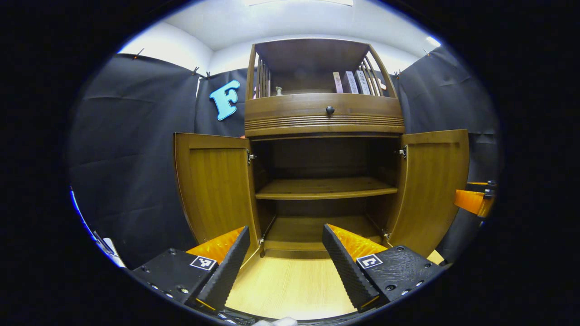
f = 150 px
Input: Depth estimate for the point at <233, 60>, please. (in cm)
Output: 91.8 cm.
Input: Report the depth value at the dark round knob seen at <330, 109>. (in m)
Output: 0.393 m.
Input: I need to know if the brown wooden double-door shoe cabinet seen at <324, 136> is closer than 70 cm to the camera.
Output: Yes.
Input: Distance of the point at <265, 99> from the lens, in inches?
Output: 17.3 in.
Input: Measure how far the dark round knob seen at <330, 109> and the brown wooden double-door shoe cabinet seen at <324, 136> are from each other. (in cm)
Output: 9.4 cm.
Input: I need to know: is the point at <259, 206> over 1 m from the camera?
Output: No.
